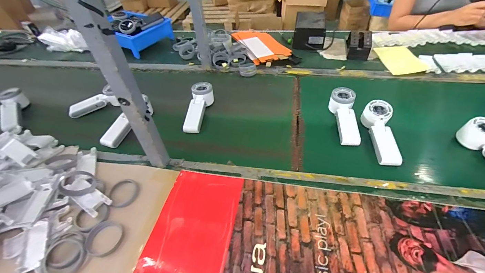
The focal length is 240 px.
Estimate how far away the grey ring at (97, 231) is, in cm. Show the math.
Opposite edges: (85, 239), (122, 239)
Physical size ~ 6.3 cm
Size in the image = 122 - 85 = 37 px
Depth = focal length * physical size / size in the image = 240 * 6.3 / 37 = 40.9 cm
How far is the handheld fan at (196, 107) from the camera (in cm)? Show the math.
Opposite edges: (205, 81), (194, 133)
Physical size ~ 14.7 cm
Size in the image = sqrt((205 - 194)**2 + (133 - 81)**2) = 53 px
Depth = focal length * physical size / size in the image = 240 * 14.7 / 53 = 66.6 cm
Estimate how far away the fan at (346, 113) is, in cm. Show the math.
Opposite edges: (340, 87), (347, 145)
Physical size ~ 14.9 cm
Size in the image = sqrt((347 - 340)**2 + (145 - 87)**2) = 58 px
Depth = focal length * physical size / size in the image = 240 * 14.9 / 58 = 61.7 cm
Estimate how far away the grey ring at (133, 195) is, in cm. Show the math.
Opposite edges: (108, 193), (139, 193)
Physical size ~ 6.1 cm
Size in the image = 139 - 108 = 31 px
Depth = focal length * physical size / size in the image = 240 * 6.1 / 31 = 47.2 cm
